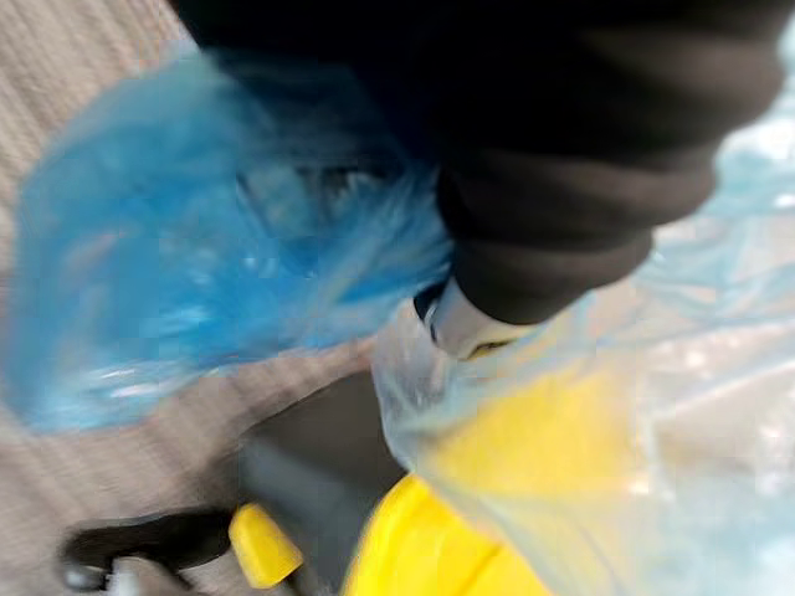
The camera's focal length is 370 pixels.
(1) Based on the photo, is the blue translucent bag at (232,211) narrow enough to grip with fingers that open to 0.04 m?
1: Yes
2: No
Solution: 2
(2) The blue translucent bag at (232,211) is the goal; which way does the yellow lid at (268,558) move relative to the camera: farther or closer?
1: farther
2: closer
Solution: 2
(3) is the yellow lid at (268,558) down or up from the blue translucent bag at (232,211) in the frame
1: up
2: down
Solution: 2
